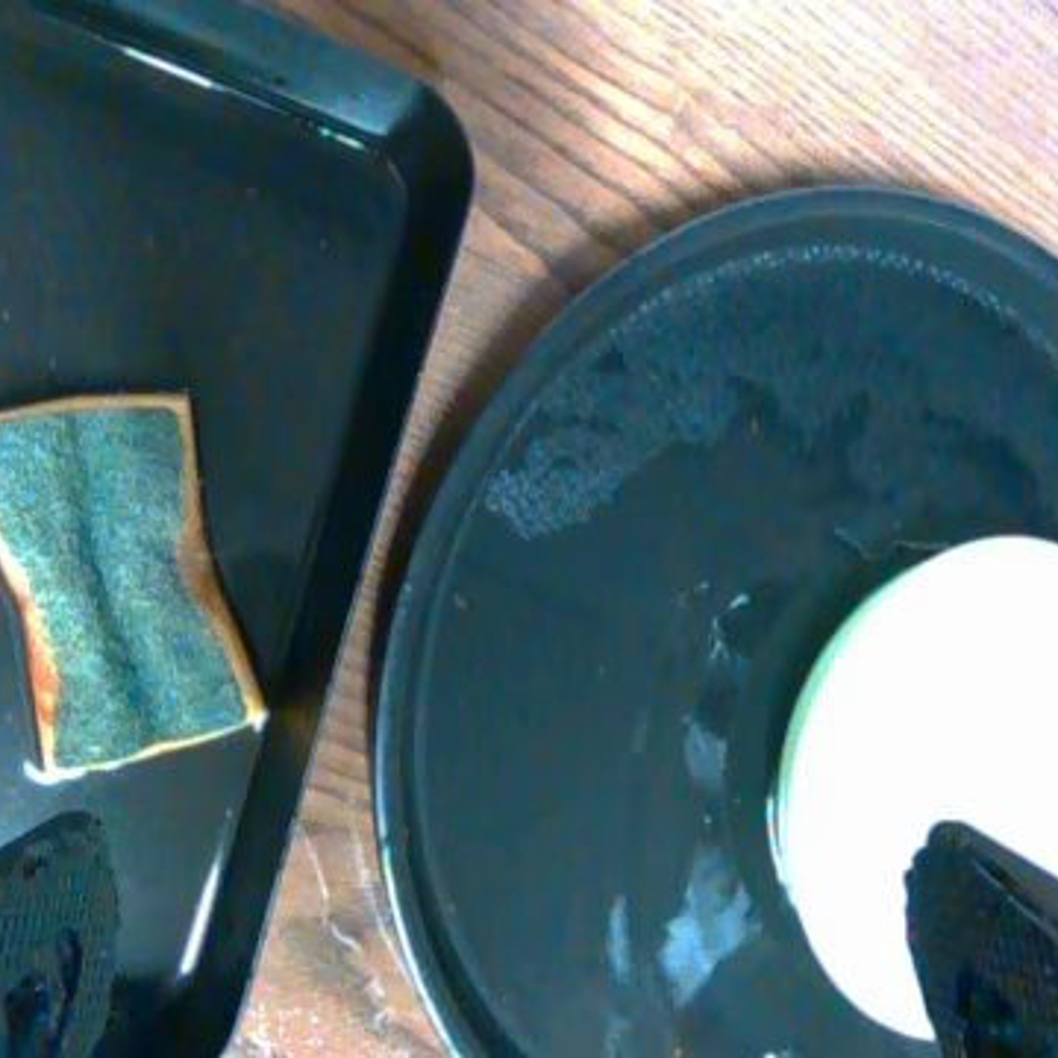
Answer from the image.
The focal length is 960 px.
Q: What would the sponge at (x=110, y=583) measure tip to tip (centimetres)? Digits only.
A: 9.4
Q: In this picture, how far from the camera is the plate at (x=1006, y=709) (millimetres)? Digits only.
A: 368
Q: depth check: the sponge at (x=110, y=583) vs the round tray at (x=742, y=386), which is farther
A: round tray
